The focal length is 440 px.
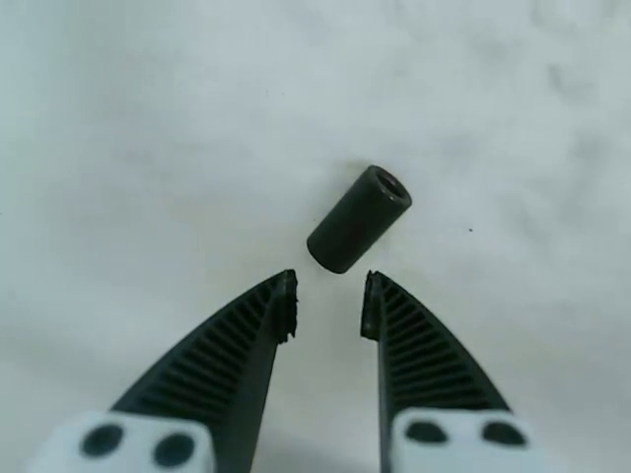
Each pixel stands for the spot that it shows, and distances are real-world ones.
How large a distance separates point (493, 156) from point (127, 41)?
13.2 centimetres

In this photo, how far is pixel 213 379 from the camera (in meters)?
0.093

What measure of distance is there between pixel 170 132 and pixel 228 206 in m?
0.035

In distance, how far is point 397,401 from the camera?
8.9cm

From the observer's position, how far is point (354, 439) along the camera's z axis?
195mm

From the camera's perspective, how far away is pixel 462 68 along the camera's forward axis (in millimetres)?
130

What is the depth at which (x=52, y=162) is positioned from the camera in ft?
0.615

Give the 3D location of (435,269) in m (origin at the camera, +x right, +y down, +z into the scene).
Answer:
(0.039, 0.012, 0.158)

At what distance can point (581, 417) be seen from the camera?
0.523 ft

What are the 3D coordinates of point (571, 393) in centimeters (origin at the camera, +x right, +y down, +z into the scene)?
(8.7, 5.5, 15.8)

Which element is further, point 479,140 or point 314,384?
point 314,384

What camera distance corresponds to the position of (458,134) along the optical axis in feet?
0.455

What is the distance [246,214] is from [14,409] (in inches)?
8.48

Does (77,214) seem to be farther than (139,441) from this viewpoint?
Yes

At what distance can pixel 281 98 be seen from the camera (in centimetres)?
15.0

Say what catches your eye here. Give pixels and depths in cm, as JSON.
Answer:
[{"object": "black sleeve", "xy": [357, 222], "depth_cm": 15.1}, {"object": "worktop", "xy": [119, 118], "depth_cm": 17.2}]

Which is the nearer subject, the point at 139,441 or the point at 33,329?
the point at 139,441

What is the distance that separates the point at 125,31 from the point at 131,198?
6.4 centimetres
